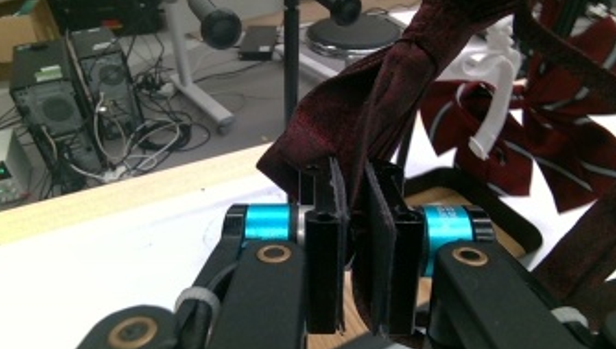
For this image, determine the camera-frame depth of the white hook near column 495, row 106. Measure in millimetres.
Roughly 245 millimetres from the viewpoint.
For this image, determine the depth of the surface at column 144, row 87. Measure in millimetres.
Roughly 1856 millimetres from the viewpoint.
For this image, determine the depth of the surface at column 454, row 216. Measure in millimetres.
Roughly 80 millimetres from the viewpoint.
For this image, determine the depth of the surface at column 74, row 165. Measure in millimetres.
Roughly 1369 millimetres from the viewpoint.
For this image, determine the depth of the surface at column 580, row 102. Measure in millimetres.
Roughly 240 millimetres from the viewpoint.
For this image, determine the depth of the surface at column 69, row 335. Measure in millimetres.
Roughly 250 millimetres from the viewpoint.
